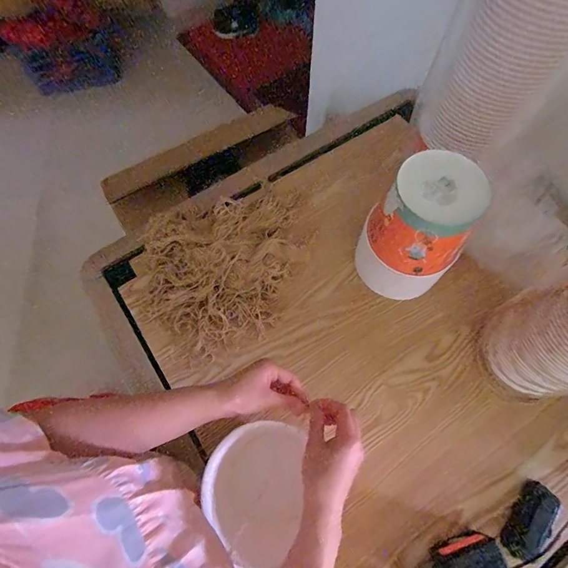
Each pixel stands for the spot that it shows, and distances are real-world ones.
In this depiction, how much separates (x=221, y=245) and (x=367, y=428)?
1.334 ft

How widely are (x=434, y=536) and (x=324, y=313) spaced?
0.376 metres

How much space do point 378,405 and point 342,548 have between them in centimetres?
21.6

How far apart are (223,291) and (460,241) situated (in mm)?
396

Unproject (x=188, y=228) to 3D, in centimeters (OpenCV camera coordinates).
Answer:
(-18.3, -10.7, 68.8)

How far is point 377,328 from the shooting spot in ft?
2.170

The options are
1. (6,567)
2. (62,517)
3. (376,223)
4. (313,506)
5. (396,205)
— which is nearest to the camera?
(6,567)

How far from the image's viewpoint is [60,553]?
24.3 cm

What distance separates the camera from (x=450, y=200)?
19.75 inches

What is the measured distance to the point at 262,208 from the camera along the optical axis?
2.347ft

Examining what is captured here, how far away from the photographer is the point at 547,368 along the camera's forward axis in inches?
20.43

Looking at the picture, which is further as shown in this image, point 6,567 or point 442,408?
point 442,408

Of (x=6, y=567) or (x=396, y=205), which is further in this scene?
(x=396, y=205)

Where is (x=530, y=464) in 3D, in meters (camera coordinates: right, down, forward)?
(0.395, 0.289, 0.574)

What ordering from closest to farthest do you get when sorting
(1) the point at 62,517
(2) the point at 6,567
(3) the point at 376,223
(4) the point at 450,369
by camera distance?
(2) the point at 6,567 → (1) the point at 62,517 → (3) the point at 376,223 → (4) the point at 450,369

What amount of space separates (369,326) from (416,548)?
338 millimetres

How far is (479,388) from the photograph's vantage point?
624 mm

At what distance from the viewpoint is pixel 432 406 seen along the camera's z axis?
61.1 centimetres

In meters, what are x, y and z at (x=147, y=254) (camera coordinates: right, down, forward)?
(-0.272, -0.059, 0.715)

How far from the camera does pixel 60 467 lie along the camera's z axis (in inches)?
11.61

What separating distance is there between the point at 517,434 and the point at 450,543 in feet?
0.688

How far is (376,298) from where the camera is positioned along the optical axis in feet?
2.260

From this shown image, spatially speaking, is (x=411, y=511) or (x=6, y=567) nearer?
(x=6, y=567)
